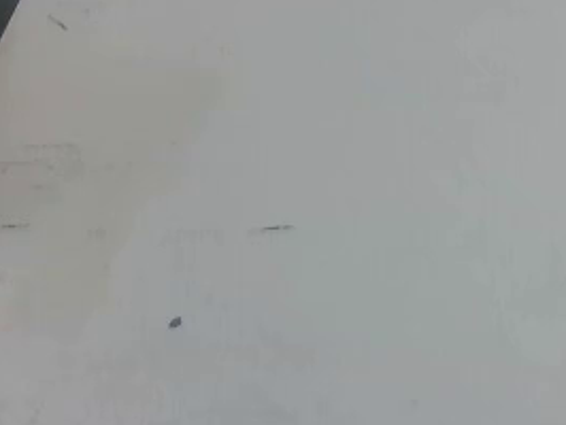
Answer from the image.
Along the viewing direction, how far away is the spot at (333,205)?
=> 38.5 cm
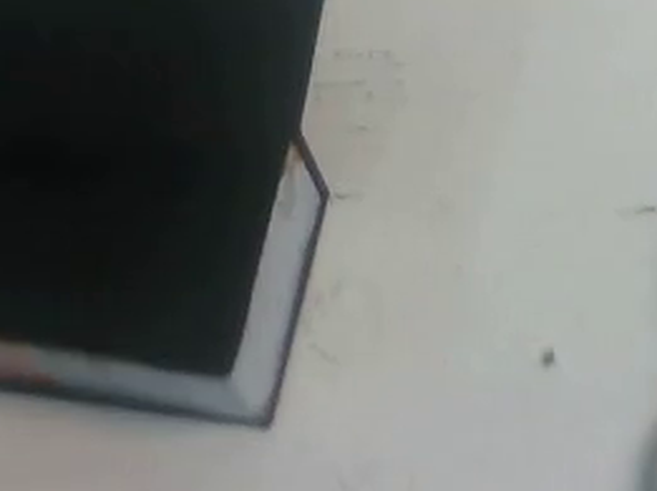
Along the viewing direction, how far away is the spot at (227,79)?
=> 37.8 cm
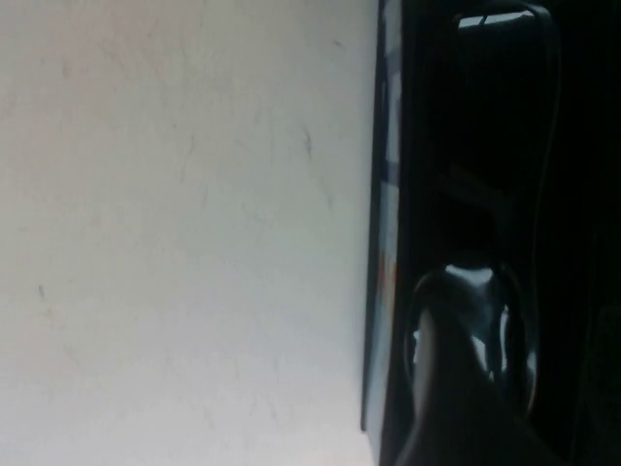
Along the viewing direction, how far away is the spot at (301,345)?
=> 22.5 cm
